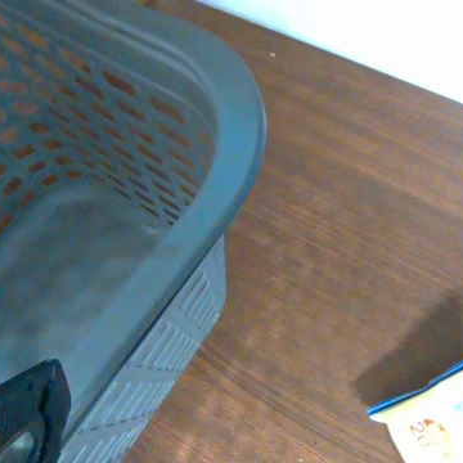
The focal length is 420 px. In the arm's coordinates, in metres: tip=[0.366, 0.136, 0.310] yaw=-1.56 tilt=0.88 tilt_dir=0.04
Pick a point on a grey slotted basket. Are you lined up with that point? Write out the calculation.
Grey slotted basket: at (64, 113)
Going straight down, the gripper lands at: (286, 409)
Error right in the picture ≈ -0.182 m
Error up in the picture ≈ 0.219 m
Picture right, in the arm's axes = (cos(yaw), sin(yaw)) = (cos(-1.56), sin(-1.56)) = (0.011, -1.000)
Picture up, in the arm's axes = (-sin(yaw), cos(yaw)) = (1.000, 0.011)
Move = error right · picture right + error up · picture up = -0.182 · (0.011, -1.000) + 0.219 · (1.000, 0.011) = (0.217, 0.184) m
Target = tip + move = (0.366, 0.136) + (0.217, 0.184) = (0.583, 0.320) m
Length of the move = √(0.217² + 0.184²) = 0.285 m
Lined up (within 0.02 m)? 0.285 ≥ 0.02, so no
